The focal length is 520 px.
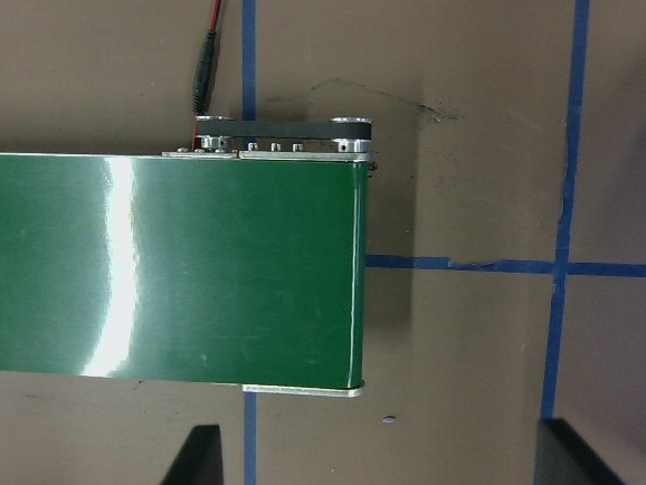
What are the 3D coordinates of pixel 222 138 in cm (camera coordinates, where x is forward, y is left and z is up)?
(34.7, 6.7, 7.0)

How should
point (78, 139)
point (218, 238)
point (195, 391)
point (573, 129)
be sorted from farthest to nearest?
point (195, 391), point (78, 139), point (573, 129), point (218, 238)

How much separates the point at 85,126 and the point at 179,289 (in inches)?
6.19

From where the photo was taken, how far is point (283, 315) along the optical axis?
34.0cm

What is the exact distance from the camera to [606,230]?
0.376m

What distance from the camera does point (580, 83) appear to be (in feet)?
1.183

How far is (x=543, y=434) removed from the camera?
0.454ft

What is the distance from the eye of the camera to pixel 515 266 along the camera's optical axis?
38.7 cm

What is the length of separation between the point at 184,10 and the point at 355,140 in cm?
17.3

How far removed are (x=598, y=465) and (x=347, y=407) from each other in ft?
1.039

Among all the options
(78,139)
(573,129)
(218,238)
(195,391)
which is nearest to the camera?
(218,238)

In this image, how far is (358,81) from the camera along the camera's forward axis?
37.5 centimetres

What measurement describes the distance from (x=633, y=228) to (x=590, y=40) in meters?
0.139

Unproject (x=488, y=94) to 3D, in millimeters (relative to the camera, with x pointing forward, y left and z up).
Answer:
(368, -120, 107)

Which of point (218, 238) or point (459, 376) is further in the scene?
point (459, 376)

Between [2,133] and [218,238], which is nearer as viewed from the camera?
[218,238]

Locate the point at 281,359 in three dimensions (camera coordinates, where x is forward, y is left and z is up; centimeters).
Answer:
(34.3, 2.8, -7.7)

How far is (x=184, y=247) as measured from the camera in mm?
340

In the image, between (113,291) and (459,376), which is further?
(459,376)

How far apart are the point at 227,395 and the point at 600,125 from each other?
0.354m

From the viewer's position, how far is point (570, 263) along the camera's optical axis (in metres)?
0.382

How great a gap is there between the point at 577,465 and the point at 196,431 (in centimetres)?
9.6

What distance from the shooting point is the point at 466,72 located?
36.7cm
